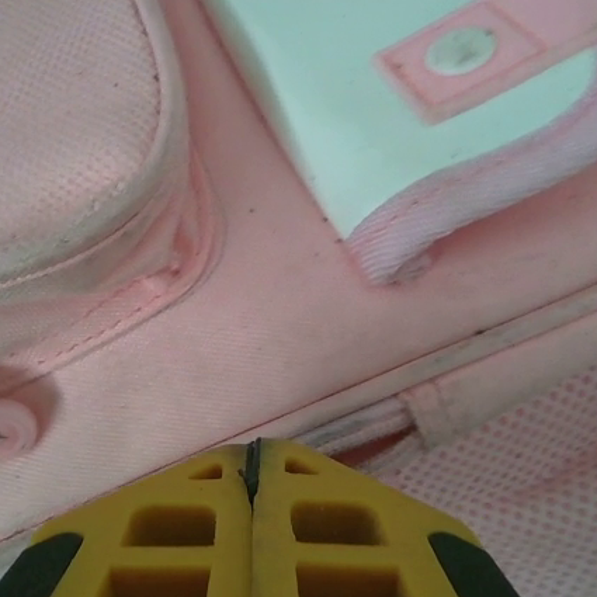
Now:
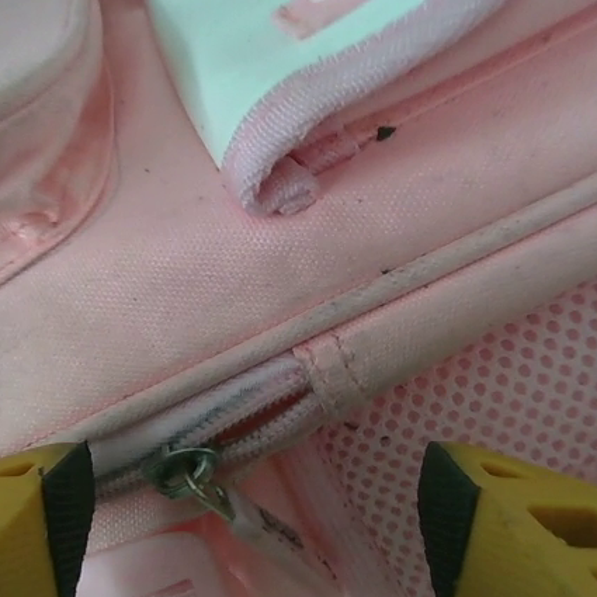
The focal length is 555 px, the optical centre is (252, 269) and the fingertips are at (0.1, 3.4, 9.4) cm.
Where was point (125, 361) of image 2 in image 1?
[249, 403]
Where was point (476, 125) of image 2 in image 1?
[560, 208]
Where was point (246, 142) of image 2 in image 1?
[384, 232]
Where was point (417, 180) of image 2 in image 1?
[513, 258]
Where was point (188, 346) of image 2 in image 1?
[307, 389]
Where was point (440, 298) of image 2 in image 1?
[523, 356]
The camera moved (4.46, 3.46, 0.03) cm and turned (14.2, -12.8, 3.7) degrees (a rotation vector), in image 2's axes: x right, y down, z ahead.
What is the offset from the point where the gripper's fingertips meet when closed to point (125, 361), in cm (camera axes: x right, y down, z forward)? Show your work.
In image 1: (249, 403)
Lens distortion: small
Without the rotation = (249, 403) rotated by (-14.2, 12.8, -3.7) degrees = (396, 564)
Shift in x = 396 - 125 = 271 px
Pixels from centre = 396 - 252 = 144 px
Depth = (focal length * move right - pixels from centre * move ahead) / shift = (555 * 4.46 - 144 * 0.03) / 271 = (2475.3 - 4.32) / 271 = 2470.98 / 271 = 9.1 cm
Right of the camera = (x - centre x) * depth / focal length = (125 - 252) * 9.1 / 555 = -2.1 cm
Down from the camera = (y - centre y) * depth / focal length = (361 - 269) * 9.1 / 555 = 1.5 cm
Offset = (right, down, depth) - fingertips = (-2.1, 1.5, 9.1) - (0.1, 3.4, 9.4) = (-2.2, -1.9, -0.3) cm
Is that point where the fingertips would close? maybe
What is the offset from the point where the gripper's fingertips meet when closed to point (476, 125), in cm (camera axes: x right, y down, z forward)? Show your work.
In image 1: (560, 208)
Lens distortion: small
Without the rotation = (560, 208) rotated by (-14.2, 12.8, -3.7) degrees = (747, 320)
Shift in x = 747 - 476 = 271 px
Pixels from centre = 747 - 252 = 495 px
Depth = (focal length * move right - pixels from centre * move ahead) / shift = (555 * 4.46 - 495 * 0.03) / 271 = (2475.3 - 14.85) / 271 = 2460.45 / 271 = 9.1 cm
Right of the camera = (x - centre x) * depth / focal length = (476 - 252) * 9.1 / 555 = 3.7 cm
Down from the camera = (y - centre y) * depth / focal length = (125 - 269) * 9.1 / 555 = -2.4 cm
Offset = (right, down, depth) - fingertips = (3.7, -2.4, 9.1) - (0.1, 3.4, 9.4) = (3.6, -5.8, -0.3) cm
Is that point where the fingertips would close? no
